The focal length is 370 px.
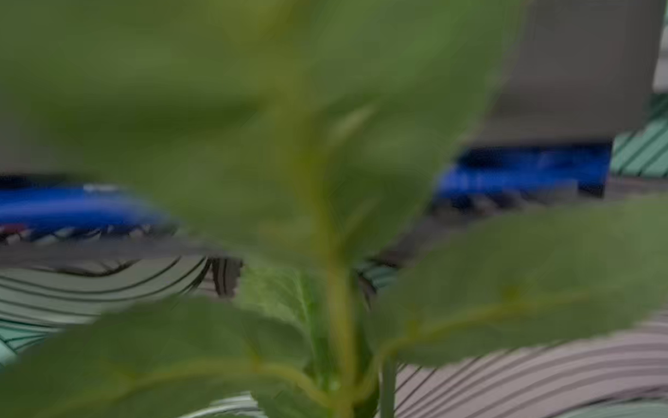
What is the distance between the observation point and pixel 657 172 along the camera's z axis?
247mm

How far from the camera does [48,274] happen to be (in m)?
0.283

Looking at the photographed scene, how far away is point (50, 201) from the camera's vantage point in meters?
0.099

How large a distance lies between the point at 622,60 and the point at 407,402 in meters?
0.295

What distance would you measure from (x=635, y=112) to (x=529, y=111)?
2.6cm

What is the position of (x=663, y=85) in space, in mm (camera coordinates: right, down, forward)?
(186, -64, 204)

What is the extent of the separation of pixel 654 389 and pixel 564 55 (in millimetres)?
346

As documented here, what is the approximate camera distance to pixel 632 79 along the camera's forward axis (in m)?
0.087

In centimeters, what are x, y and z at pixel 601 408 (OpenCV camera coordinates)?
(23.4, 16.3, 29.6)

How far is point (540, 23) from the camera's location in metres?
0.086

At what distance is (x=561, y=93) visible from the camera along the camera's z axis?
8.8cm

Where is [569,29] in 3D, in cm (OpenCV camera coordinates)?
(5.4, -3.8, 8.5)

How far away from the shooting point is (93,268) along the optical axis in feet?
0.922

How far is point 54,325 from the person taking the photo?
0.292m

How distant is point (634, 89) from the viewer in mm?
88
